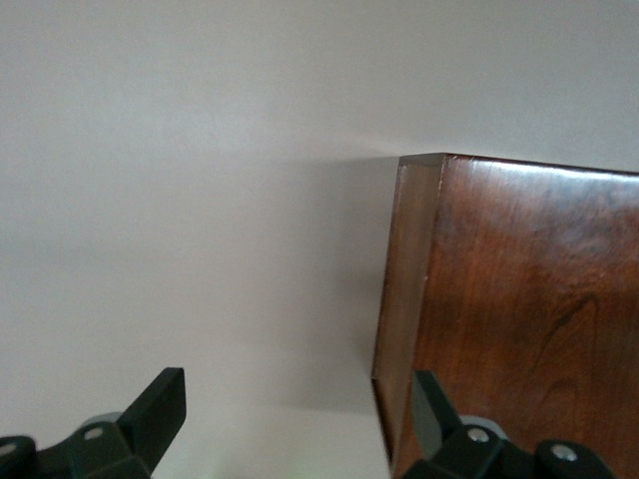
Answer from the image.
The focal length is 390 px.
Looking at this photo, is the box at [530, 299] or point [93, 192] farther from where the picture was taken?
Point [93, 192].
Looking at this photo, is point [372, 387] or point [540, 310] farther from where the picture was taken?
Point [372, 387].
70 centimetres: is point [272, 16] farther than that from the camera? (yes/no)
No.
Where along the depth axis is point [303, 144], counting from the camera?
54 centimetres.
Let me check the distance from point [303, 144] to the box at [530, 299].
34 centimetres.
